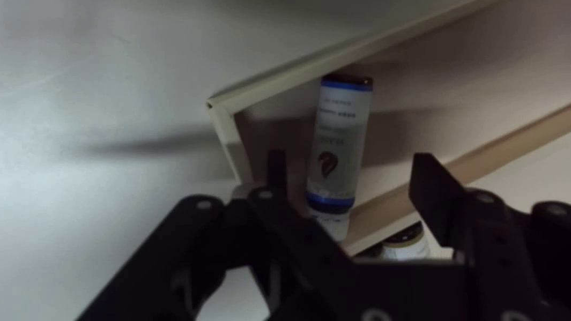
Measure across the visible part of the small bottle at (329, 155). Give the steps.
True size ~ 2.3 cm
Opposite edges: (311, 153), (361, 160)
Size in pixels = sqrt((361 - 311)**2 + (160 - 153)**2) = 50 px
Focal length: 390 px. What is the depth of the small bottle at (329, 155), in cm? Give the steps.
Distance = focal length * true size / size in pixels = 390 * 2.3 / 50 = 17.9 cm
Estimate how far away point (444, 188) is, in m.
0.14
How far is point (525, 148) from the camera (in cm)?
22.7
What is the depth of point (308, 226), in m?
0.10
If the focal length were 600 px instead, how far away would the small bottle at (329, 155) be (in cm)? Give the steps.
Distance = focal length * true size / size in pixels = 600 * 2.3 / 50 = 27.6 cm
